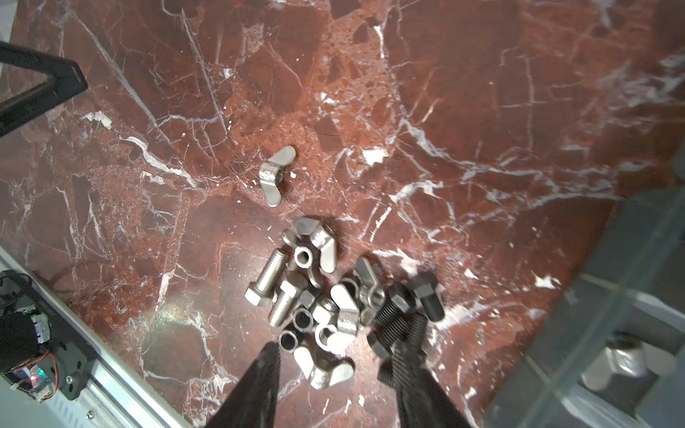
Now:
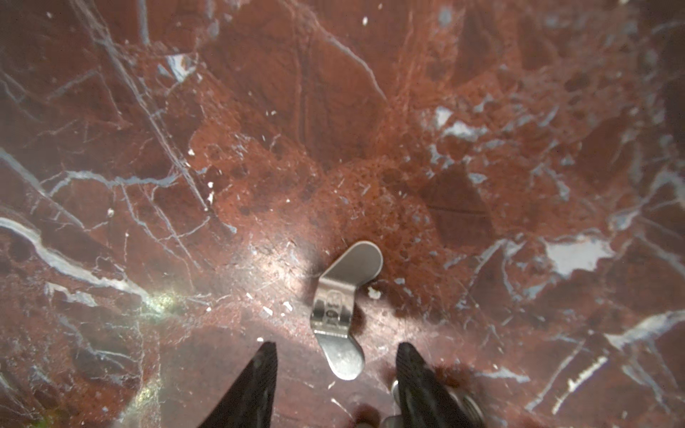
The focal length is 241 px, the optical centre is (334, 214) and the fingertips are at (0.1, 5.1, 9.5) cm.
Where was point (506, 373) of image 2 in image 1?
[349, 218]
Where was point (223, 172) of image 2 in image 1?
[236, 116]
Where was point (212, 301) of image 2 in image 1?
[220, 180]
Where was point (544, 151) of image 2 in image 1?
[360, 110]
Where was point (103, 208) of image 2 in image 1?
[180, 132]
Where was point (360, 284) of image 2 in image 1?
[284, 165]
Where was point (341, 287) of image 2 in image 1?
[274, 162]
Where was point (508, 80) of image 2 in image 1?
[346, 82]
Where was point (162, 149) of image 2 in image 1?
[213, 106]
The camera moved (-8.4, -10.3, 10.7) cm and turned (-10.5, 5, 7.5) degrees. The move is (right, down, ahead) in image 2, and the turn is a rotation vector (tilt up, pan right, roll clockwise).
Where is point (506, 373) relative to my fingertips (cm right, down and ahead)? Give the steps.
Match in image 1: (349, 218)
Lens distortion: small
With the camera's turn undone = (349, 218) rotated by (10.5, -5, -7.5) degrees = (325, 173)
Parallax in y = 173 - 373 = -200 px
Pixels from centre = 173 - 214 = -41 px
Depth = (focal length * move down - pixels from centre * move ahead) / parallax = (241 * (-10.3) - (-41) * 10.7) / (-200) = (-2482.3 - (-438.7)) / (-200) = -2043.6 / (-200) = 10.2 cm
Right of the camera ≈ 7.3 cm
Down from the camera ≈ 6.3 cm
From the fingertips = (right, down, depth) - fingertips = (7.3, 6.3, 10.2) - (0.1, 5.1, 9.5) = (7.2, 1.2, 0.7) cm
Between the fingers? no
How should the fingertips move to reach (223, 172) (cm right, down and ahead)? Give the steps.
Match in image 1: (236, 116)
Lens distortion: small, but non-square pixels can throw off triangulation
Estimated depth ≈ 10.8 cm
Right of the camera = (x - centre x) * depth / focal length = (223 - 334) * 10.8 / 241 = -5.0 cm
Down from the camera = (y - centre y) * depth / focal length = (172 - 214) * 10.8 / 241 = -1.9 cm
From the fingertips = (right, down, depth) - fingertips = (-5.0, -1.9, 10.8) - (0.1, 5.1, 9.5) = (-5.1, -7.0, 1.3) cm
Between the fingers? no
